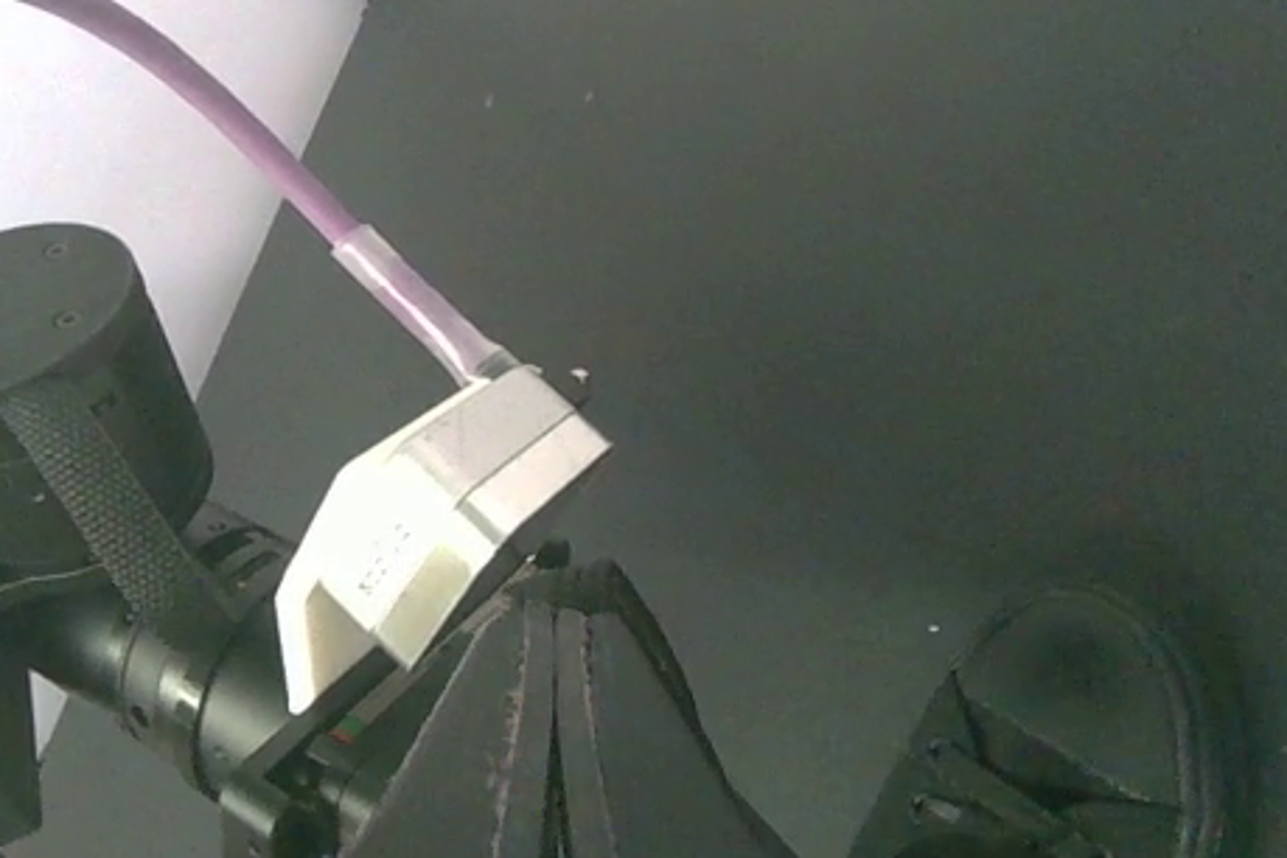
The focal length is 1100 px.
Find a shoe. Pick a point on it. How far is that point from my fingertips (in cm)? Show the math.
Where the fingertips would meet: pixel (556, 671), depth ≈ 9.6 cm
Shoe: pixel (1050, 817), depth ≈ 29.3 cm
Forward = object depth - fingertip depth = 29.3 - 9.6 = 19.7 cm
Right of the fingertips ≈ 13.9 cm
Down from the fingertips ≈ 10.9 cm
Straight-line distance = sqrt(forward^2 + right^2 + down^2) = sqrt(19.7^2 + 13.9^2 + 10.9^2) = 26.5 cm
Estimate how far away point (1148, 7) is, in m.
0.430
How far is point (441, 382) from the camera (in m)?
0.603
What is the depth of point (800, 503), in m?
0.432
